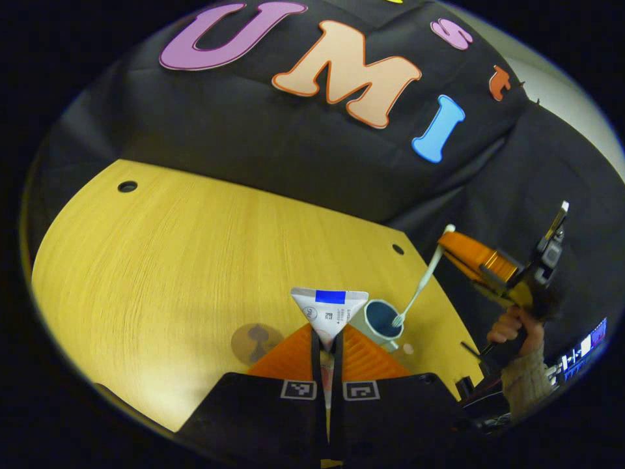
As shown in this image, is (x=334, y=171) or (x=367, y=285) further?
(x=334, y=171)

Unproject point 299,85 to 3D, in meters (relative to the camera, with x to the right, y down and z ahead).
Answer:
(-0.040, -0.387, 0.364)

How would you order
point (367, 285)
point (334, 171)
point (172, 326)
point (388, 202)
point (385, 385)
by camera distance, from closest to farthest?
point (385, 385)
point (172, 326)
point (367, 285)
point (334, 171)
point (388, 202)

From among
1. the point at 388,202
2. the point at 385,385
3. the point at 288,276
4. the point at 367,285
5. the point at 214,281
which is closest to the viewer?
the point at 385,385

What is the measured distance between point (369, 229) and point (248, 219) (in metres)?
0.417

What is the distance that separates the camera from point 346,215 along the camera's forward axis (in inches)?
27.82

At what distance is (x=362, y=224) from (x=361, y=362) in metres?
0.651

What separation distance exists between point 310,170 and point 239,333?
1.577ft

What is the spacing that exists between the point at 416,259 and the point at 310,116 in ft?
2.178

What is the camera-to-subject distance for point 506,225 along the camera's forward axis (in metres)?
0.579

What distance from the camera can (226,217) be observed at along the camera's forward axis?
438 mm

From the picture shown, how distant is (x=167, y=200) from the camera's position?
0.380m

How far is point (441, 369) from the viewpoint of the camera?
312 millimetres

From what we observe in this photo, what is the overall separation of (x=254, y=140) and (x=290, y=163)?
0.406ft

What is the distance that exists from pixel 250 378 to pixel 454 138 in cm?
82.5

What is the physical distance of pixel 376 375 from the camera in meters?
0.070

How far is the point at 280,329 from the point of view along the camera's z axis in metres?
0.291

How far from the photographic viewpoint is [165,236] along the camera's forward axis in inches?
12.35

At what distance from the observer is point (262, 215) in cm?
50.7

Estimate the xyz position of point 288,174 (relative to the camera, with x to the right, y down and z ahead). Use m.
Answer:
(-0.070, -0.189, 0.556)

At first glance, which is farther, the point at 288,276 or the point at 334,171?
the point at 334,171

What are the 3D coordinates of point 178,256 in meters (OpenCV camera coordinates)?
(-0.229, 0.040, 0.303)

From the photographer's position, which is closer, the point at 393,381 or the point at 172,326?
the point at 393,381
